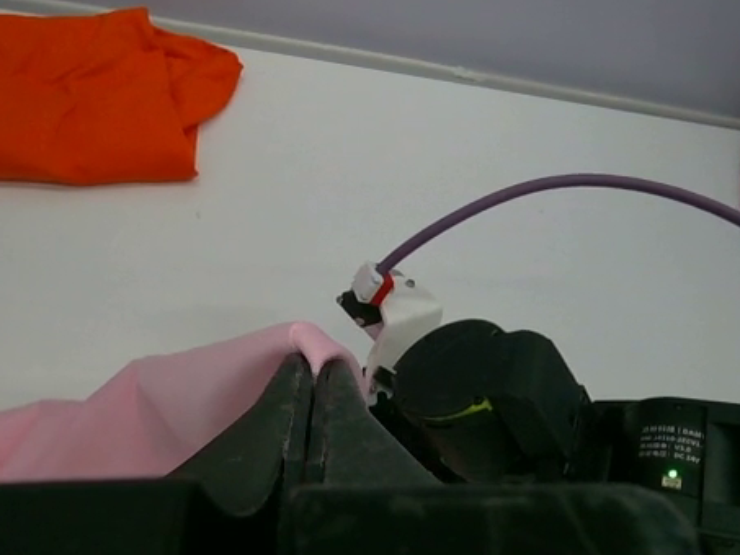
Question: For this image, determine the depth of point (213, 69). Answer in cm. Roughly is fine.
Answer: 65 cm

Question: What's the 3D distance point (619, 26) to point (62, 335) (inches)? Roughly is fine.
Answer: 28 in

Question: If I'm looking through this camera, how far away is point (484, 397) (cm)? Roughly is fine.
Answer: 26 cm

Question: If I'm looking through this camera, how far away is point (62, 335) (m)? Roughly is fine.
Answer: 0.47 m

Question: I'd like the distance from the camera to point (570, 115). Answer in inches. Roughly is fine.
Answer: 32 in

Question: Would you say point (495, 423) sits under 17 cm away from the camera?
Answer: nope

